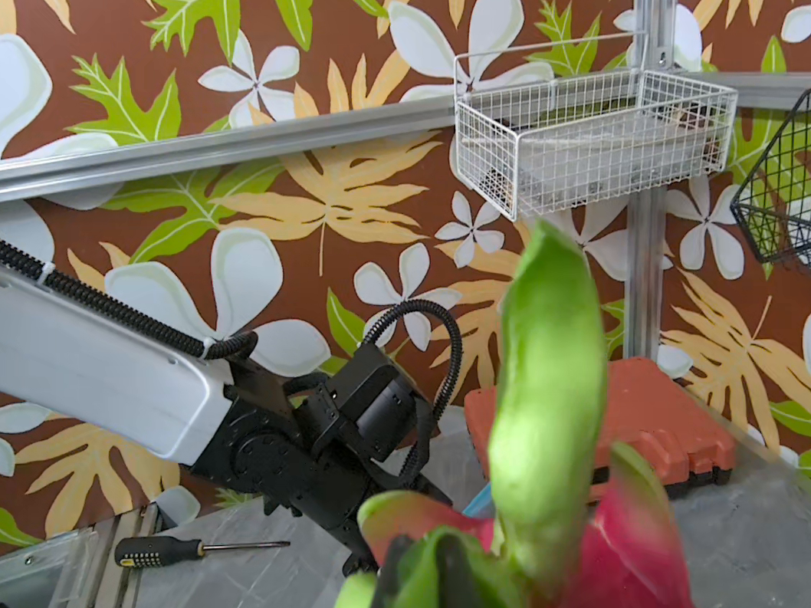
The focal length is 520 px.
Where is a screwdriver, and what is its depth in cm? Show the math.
Position in the image: (139, 552)
Endpoints: (114, 554), (288, 540)
Size in the image = sqrt((288 - 114)^2 + (554 - 540)^2) = 175 px
Actual size ≈ 19.0 cm
Depth = focal length * actual size / size in the image = 520 * 19.0 / 175 = 56.5 cm
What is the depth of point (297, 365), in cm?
66.6
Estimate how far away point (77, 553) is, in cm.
60.3
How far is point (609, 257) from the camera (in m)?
0.78
